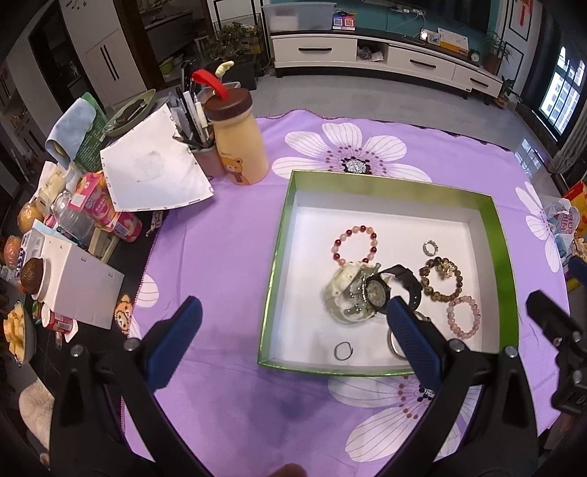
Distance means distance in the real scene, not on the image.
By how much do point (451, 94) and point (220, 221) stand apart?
2.16 m

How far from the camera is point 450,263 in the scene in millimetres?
243

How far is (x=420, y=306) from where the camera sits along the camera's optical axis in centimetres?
23.1

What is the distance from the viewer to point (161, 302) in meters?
0.26

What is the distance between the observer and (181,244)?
0.973ft

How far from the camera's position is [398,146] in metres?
0.37

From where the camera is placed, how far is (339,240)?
0.912 feet

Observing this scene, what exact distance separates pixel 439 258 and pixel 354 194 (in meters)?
0.14

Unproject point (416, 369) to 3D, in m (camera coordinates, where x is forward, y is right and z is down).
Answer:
(0.069, 0.050, 0.056)

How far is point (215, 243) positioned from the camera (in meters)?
0.30

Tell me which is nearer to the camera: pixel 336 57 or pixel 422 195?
pixel 422 195

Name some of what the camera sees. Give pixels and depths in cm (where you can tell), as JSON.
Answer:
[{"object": "pen cup", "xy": [205, 157], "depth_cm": 31.1}, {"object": "small ring", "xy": [425, 247]}, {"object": "yellow bottle", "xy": [238, 146], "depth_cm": 28.0}, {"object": "black watch", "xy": [398, 286], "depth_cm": 24.6}, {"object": "brown bead bracelet", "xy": [445, 268]}, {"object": "white carton", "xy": [76, 289]}]

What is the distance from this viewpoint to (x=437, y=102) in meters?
1.24

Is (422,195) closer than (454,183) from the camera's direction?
Yes

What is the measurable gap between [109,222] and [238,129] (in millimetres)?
238

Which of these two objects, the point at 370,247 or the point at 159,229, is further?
the point at 159,229

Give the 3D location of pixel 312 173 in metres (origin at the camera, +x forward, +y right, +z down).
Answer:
(0.248, 0.021, -0.068)

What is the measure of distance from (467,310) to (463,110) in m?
1.84
